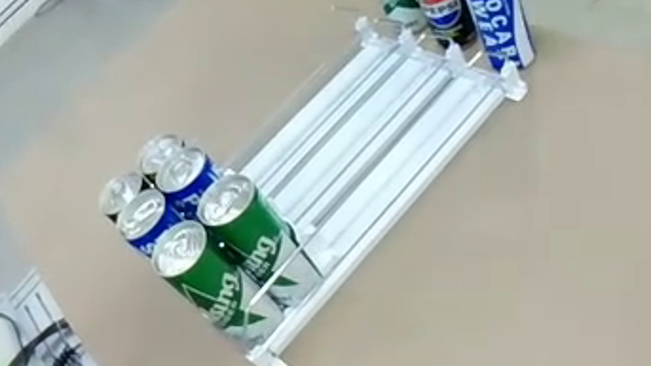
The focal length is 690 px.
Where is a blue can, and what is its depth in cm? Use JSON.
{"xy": [190, 173], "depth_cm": 57.8}
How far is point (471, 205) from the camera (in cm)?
62.8
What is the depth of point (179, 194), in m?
0.574
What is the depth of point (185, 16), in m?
1.078
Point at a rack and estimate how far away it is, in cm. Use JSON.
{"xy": [384, 122], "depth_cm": 73.0}
